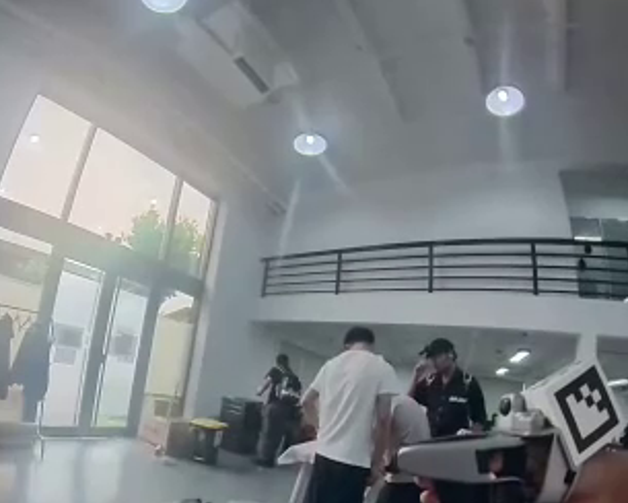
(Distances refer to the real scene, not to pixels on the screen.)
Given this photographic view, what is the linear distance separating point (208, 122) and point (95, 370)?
4.147m

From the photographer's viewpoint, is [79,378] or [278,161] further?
[278,161]

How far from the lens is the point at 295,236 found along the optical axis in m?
6.400

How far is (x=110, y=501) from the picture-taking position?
5.053 ft

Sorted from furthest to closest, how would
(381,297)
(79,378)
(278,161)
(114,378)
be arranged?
1. (278,161)
2. (381,297)
3. (114,378)
4. (79,378)

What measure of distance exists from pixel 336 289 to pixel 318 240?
1.076 metres

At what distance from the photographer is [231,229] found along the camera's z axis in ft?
18.663

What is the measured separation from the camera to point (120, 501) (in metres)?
1.593

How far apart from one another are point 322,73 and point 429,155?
2.257 metres

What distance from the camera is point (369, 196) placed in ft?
20.077

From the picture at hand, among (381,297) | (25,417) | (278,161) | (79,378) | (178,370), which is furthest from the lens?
(278,161)

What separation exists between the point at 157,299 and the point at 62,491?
311.3 cm

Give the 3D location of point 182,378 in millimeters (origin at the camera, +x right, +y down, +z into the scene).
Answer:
(-2043, 1978, 4342)

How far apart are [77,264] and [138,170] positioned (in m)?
1.848

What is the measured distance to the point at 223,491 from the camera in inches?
96.74

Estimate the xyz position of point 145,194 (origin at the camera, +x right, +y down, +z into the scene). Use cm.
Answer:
(-245.3, -99.0, 437.4)

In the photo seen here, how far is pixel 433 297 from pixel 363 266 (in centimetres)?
125.9

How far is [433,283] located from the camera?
504.2 centimetres

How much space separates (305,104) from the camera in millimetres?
5082

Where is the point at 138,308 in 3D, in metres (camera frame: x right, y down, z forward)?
(-2.470, 0.716, 3.932)

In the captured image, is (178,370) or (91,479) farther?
(178,370)

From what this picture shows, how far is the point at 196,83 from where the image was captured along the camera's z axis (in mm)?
4315

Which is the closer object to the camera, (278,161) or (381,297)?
(381,297)
